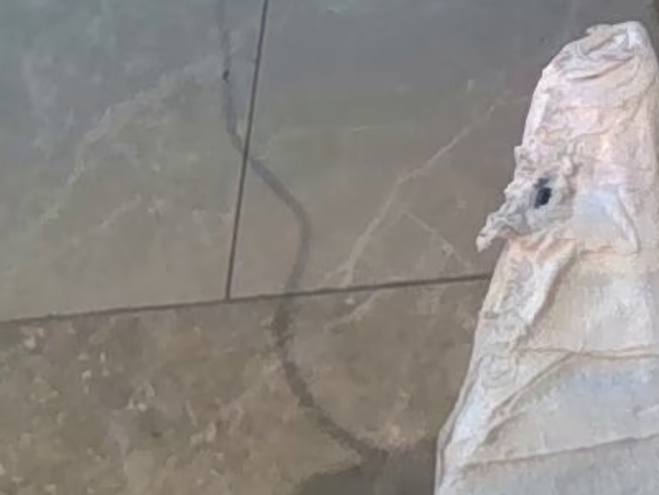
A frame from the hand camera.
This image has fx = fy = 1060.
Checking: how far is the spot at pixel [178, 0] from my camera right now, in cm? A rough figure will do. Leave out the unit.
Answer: 115
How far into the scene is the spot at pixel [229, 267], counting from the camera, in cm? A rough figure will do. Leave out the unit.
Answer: 95
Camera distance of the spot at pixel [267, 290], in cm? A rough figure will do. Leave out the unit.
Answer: 92
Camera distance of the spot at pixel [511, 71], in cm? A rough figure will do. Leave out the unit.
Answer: 100
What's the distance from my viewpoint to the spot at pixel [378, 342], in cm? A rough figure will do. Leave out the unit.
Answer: 87
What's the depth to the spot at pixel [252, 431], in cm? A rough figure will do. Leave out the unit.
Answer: 86
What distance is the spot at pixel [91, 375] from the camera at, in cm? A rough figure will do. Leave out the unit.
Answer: 91
